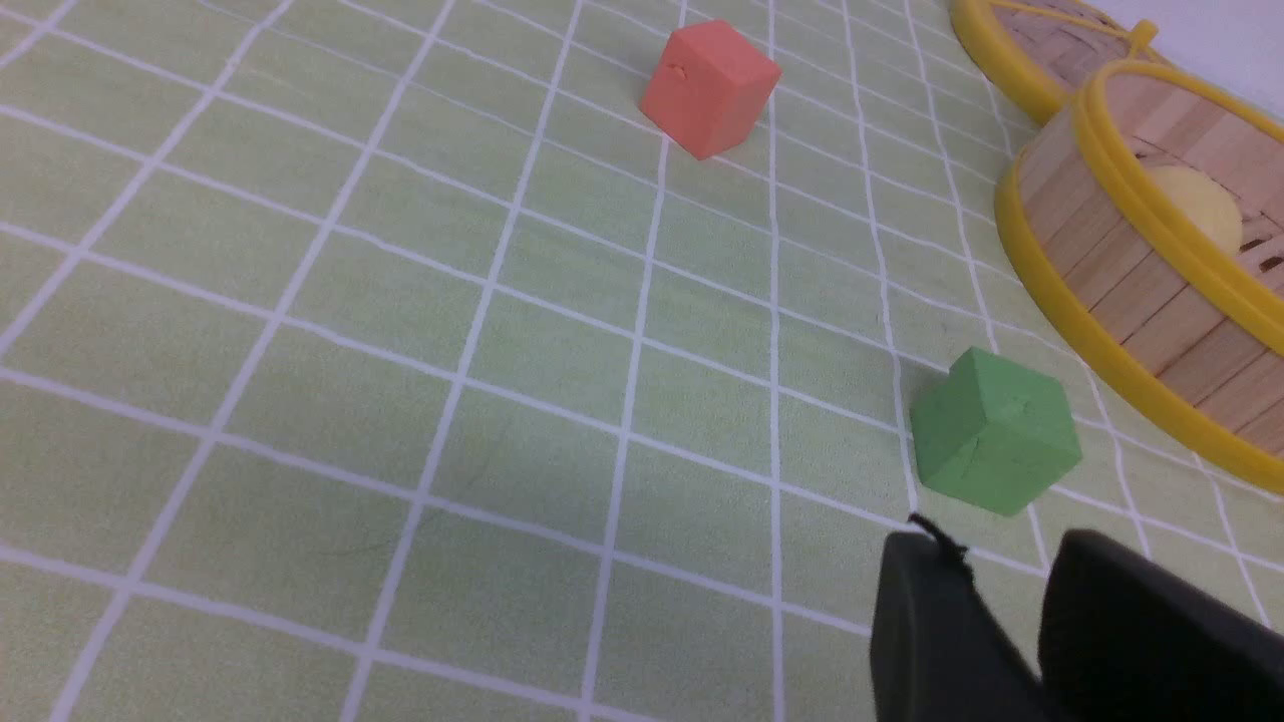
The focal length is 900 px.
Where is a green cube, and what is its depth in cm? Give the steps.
Pixel: (996, 439)
Opposite edges: (912, 403), (1075, 463)
Size in pixels = sqrt((1075 - 912)^2 + (463 - 403)^2) = 174 px
Real size ≈ 5.4 cm
Depth = focal length * real size / size in pixels = 900 * 5.4 / 174 = 27.9 cm
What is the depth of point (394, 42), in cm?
33.3
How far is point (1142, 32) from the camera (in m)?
0.59
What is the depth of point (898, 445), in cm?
30.2
